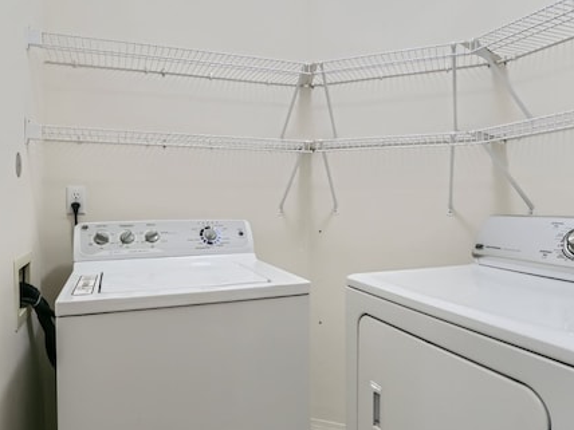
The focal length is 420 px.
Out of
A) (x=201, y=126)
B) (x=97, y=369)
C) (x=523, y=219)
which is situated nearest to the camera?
(x=97, y=369)

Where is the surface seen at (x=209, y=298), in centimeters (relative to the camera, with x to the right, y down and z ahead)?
(-24, 26, 129)

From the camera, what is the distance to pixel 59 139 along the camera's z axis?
190 centimetres

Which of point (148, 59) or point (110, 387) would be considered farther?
point (148, 59)

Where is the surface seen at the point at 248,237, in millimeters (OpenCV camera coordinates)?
(-189, 111, 2018)

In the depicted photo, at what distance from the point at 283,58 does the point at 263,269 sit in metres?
1.28

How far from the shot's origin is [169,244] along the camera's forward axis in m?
1.86

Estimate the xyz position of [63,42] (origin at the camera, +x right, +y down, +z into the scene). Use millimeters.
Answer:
(-1032, -798, 1886)

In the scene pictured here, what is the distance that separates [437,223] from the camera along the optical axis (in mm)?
2037

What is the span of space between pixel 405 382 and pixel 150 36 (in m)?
1.92

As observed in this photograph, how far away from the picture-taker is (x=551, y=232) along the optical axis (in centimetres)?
134

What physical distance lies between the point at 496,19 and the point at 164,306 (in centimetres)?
185

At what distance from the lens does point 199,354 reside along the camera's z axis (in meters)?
1.27

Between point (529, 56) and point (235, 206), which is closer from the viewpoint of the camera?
point (529, 56)

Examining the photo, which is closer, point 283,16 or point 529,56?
point 529,56

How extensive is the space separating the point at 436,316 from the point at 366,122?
56.0 inches

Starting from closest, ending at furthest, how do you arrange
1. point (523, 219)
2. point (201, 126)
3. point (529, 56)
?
point (523, 219) → point (529, 56) → point (201, 126)

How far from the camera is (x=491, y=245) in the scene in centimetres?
154

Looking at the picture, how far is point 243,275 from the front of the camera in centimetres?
155

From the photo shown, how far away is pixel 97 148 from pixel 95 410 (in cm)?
125

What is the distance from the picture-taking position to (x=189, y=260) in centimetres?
184

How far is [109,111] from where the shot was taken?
2.00m

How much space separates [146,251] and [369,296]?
103cm
